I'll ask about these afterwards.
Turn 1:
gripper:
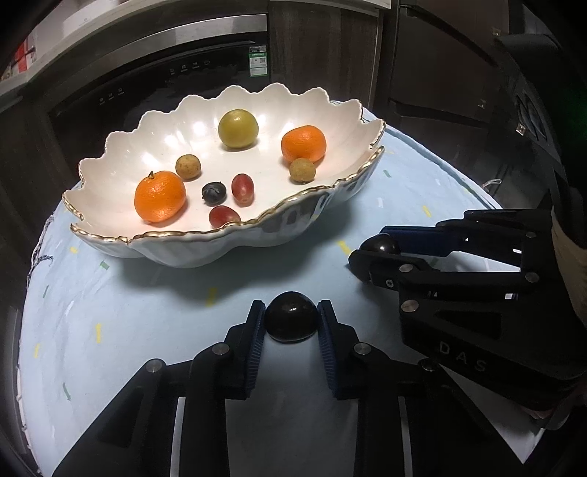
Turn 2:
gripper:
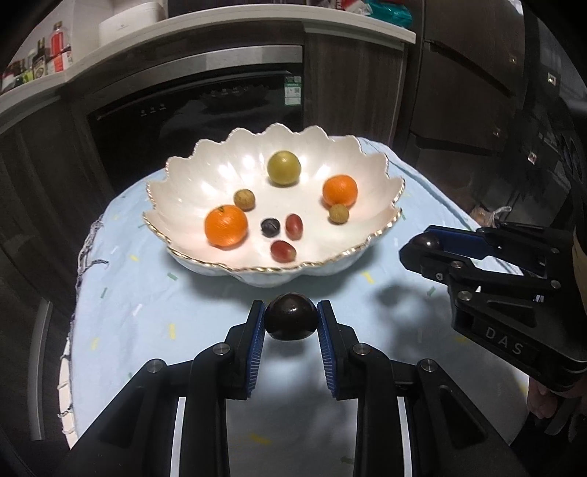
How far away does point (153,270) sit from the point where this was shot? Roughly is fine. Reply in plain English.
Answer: Point (153,270) sits about 8 inches away.
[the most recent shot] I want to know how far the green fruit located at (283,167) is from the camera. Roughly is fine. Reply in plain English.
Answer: 11 inches or so.
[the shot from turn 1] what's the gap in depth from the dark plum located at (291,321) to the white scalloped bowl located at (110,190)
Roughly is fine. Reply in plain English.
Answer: About 2 inches further away.
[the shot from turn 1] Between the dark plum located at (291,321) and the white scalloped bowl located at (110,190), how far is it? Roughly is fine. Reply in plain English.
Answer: 8 inches or so.
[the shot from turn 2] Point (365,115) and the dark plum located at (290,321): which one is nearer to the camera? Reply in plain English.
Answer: The nearer one is the dark plum located at (290,321).
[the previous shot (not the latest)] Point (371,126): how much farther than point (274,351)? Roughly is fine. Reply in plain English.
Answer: 2 inches farther.
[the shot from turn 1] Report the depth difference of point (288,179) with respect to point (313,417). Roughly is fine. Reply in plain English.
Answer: That's about 4 inches.
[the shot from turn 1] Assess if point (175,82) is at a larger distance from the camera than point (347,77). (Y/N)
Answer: N
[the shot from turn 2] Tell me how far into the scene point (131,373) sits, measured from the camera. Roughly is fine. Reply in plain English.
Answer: Depth: 5 inches.
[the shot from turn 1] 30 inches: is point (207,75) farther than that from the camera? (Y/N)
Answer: N
